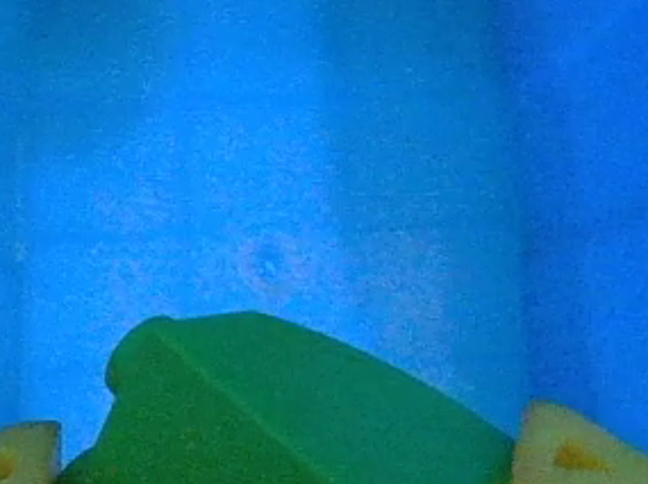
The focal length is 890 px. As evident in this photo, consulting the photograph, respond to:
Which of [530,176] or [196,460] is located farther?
[530,176]

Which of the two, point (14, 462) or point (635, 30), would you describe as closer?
point (14, 462)

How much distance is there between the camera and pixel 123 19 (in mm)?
229

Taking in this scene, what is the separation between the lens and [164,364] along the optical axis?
0.08m

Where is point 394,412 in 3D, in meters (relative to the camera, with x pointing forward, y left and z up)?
(0.090, -0.007, -0.016)

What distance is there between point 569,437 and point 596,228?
100mm

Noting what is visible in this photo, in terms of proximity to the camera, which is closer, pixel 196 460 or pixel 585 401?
pixel 196 460

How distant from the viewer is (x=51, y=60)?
227mm

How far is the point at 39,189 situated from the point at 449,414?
15.8cm

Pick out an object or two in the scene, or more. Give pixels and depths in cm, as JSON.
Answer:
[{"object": "green lego", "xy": [269, 480], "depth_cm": 7.7}]

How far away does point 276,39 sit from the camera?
0.760ft

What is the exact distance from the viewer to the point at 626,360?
16.9 centimetres

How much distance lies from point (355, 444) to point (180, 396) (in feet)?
0.05

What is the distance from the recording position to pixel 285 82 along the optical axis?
23.0cm

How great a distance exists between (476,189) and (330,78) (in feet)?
0.15

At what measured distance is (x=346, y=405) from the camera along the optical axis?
0.09 meters

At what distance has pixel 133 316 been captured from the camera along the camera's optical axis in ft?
0.72

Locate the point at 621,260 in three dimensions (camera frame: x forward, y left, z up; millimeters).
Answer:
(169, -55, -3)
